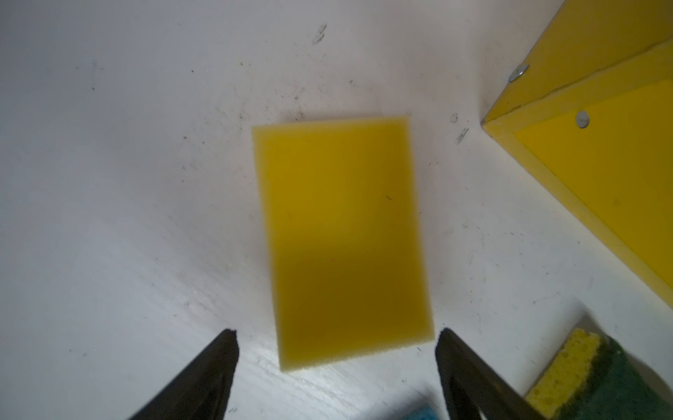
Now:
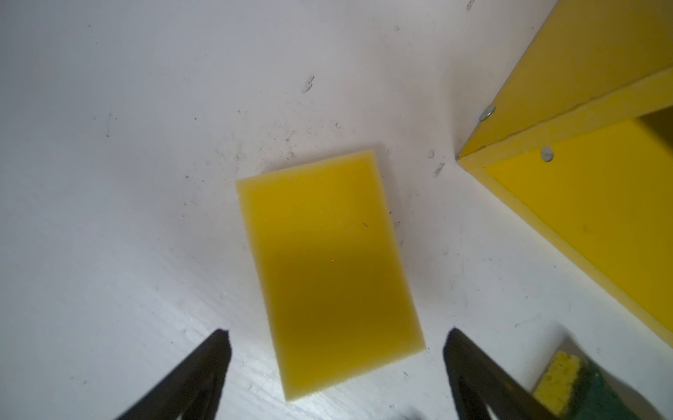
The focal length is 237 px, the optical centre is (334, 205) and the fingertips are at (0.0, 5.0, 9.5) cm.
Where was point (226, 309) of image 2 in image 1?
[232, 282]
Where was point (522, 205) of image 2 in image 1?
[551, 176]
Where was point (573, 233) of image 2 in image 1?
[603, 208]
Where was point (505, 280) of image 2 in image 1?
[526, 256]
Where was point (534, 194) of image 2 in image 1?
[564, 164]
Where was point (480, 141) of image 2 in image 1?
[509, 104]
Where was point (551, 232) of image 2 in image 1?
[580, 205]
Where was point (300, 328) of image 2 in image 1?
[307, 306]
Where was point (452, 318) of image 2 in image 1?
[469, 294]
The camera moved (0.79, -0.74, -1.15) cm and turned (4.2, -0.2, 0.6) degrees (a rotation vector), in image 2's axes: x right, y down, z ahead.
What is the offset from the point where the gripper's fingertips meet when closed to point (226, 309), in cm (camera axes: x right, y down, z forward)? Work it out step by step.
Same point in image 1: (232, 282)
Lens distortion: small
Without the rotation = (232, 282) rotated by (-4.2, 0.2, -0.6) degrees = (231, 303)
Parallax in y = 303 - 309 = -6 px, too small to triangulate
Depth ≈ 13.3 cm
Right of the camera ≈ -6.1 cm
Down from the camera ≈ 5.5 cm
Offset = (right, down, depth) - fingertips = (-6.1, 5.5, 13.3) - (0.0, 5.0, 9.5) = (-6.1, 0.5, 3.8) cm
Would closing now pinch that exact spot? no
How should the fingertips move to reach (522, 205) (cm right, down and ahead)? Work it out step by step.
Same point in image 1: (551, 176)
Lens distortion: small
Without the rotation = (551, 176) rotated by (-4.2, 0.2, -0.6) degrees = (551, 191)
Parallax in x = 551 - 522 = 29 px
Pixels from centre = 551 - 334 = 217 px
Depth = (focal length · move right - pixels from centre · move ahead) / parallax = (237 · 0.79 - 217 · (-1.15)) / 29 = (187.23 - (-249.55)) / 29 = 436.78 / 29 = 15.1 cm
Right of the camera = (x - centre x) · depth / focal length = (522 - 334) · 15.1 / 237 = 12.0 cm
Down from the camera = (y - centre y) · depth / focal length = (205 - 205) · 15.1 / 237 = 0.0 cm
Offset = (right, down, depth) - fingertips = (12.0, 0.0, 15.1) - (0.0, 5.0, 9.5) = (12.0, -5.0, 5.6) cm
Would closing now pinch that exact spot? no
